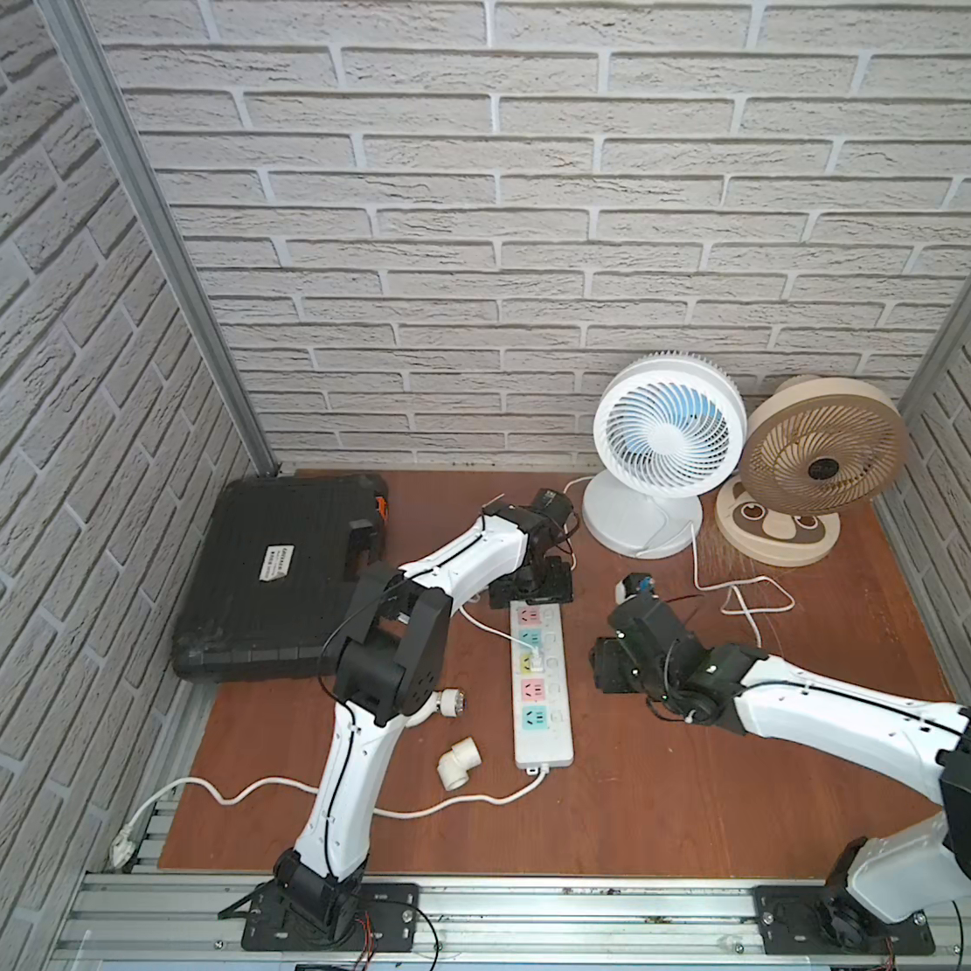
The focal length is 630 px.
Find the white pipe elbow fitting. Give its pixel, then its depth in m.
(455, 766), 0.844 m
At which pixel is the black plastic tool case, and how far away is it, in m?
(284, 569), 0.983 m
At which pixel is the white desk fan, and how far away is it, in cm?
(668, 426), 90.8 cm
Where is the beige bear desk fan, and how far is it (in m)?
(815, 452), 0.922 m
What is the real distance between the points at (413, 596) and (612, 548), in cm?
54.6
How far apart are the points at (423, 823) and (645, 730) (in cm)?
33.0
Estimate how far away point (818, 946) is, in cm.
74.4
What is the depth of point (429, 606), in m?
0.58
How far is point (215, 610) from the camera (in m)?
0.94
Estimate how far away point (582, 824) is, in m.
0.83
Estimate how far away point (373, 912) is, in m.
0.75
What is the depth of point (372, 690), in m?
0.60
